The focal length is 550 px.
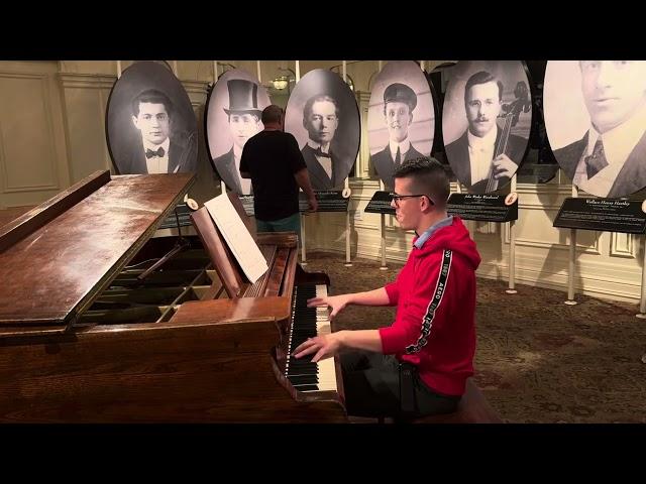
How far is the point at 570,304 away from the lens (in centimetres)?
479

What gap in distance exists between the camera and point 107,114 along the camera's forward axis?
519 centimetres

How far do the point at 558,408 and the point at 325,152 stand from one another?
4.09 meters

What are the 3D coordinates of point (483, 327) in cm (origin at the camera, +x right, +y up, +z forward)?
(125, -66, 429)

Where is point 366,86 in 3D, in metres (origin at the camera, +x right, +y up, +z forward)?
(0.60, 2.12, 7.53)

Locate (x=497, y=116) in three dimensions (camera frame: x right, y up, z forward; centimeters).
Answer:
(159, 115, 505)

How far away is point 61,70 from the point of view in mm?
5551

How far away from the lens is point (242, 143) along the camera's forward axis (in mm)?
6094

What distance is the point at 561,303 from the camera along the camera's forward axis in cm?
484

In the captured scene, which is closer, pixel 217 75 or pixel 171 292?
pixel 171 292

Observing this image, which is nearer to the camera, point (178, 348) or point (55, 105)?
point (178, 348)

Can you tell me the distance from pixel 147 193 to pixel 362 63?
18.1 feet

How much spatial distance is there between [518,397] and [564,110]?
262 centimetres

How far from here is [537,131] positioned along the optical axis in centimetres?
537

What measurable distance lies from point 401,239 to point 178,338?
5523mm

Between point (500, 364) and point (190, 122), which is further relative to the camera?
point (190, 122)

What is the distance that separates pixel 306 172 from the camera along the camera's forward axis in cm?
436

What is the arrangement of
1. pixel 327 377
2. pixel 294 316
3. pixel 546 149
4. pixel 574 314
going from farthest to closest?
pixel 546 149
pixel 574 314
pixel 294 316
pixel 327 377

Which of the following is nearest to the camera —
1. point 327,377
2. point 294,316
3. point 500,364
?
point 327,377

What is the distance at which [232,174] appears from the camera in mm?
6074

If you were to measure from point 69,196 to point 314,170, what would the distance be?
13.7 ft

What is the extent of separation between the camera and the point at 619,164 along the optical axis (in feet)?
14.2

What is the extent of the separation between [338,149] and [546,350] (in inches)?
134
